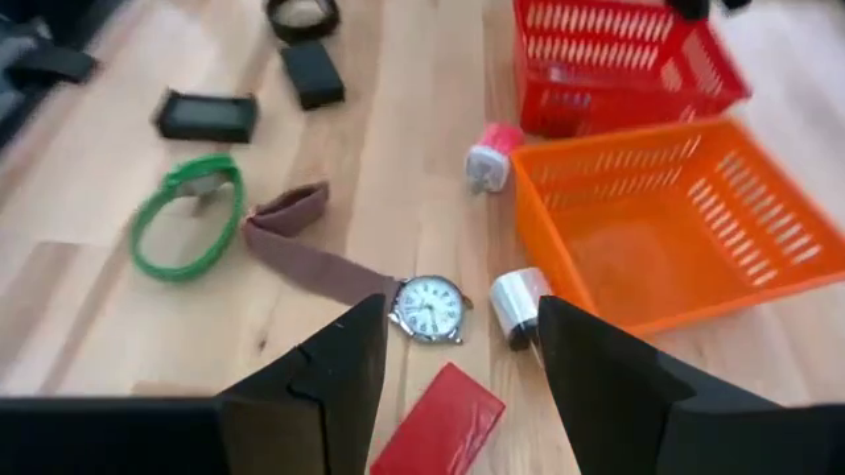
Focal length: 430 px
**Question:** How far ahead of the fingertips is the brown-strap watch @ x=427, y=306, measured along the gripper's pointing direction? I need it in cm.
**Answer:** About 11.4 cm.

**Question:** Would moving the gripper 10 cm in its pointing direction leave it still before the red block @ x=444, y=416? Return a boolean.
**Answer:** false

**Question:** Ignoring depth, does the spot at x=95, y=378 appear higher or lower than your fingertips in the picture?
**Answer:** Lower.

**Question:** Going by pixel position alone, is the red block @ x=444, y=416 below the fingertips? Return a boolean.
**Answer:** True.

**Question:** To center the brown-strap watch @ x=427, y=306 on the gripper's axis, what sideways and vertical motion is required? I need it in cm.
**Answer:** 0.9 cm to the left, then 6.3 cm down.

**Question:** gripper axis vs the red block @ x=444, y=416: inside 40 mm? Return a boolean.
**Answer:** false

